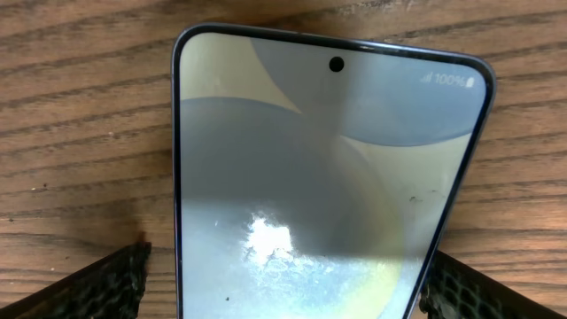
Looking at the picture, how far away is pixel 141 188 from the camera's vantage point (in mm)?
87

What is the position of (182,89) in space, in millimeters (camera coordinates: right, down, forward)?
(-26, -18, 72)

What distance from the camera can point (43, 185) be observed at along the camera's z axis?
0.087m

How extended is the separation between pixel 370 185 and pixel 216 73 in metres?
0.051

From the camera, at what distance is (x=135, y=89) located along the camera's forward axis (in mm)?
76

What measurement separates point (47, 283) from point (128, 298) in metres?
0.040

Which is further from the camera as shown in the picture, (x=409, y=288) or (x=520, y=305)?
(x=409, y=288)

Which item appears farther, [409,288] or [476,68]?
[409,288]

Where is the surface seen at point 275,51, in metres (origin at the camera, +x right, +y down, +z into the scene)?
(-0.002, -0.026, 0.069)

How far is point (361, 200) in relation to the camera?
3.24 inches

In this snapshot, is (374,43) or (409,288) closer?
(374,43)

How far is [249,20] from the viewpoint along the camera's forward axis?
0.230ft

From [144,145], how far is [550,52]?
110mm

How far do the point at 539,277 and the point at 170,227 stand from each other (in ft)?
0.413

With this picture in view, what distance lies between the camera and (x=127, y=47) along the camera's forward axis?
73 millimetres

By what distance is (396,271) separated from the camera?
9.1 cm

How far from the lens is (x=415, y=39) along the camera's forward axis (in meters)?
0.071

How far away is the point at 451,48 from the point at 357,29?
0.024m

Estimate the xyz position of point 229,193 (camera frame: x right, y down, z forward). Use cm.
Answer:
(-1.6, 1.0, 8.3)

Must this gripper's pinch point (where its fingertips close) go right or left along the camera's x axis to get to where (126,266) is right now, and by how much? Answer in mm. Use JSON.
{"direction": "left", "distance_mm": 45}

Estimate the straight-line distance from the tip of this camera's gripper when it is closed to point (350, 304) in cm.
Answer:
2.7

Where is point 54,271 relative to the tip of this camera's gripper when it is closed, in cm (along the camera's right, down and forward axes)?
(-7.9, 0.5, 0.4)

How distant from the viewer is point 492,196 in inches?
3.42

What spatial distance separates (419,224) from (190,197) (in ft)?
0.222
